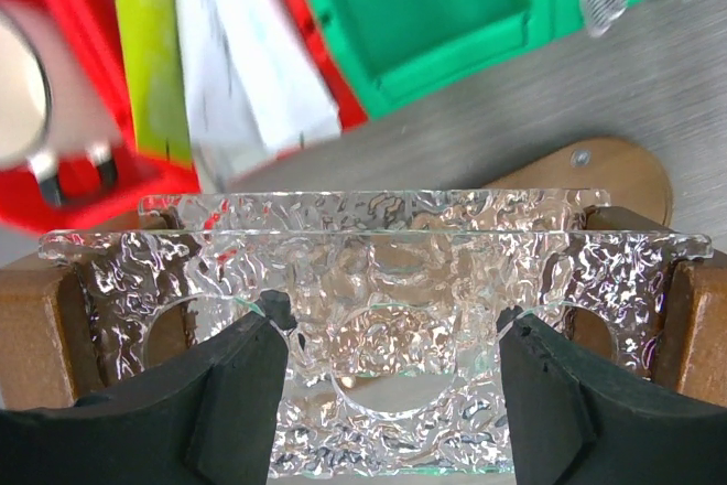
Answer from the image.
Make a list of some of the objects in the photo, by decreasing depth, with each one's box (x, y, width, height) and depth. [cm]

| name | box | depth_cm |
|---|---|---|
| clear plastic piece | [139, 190, 470, 41] | 18.0 |
| clear plastic piece | [41, 230, 671, 247] | 13.2 |

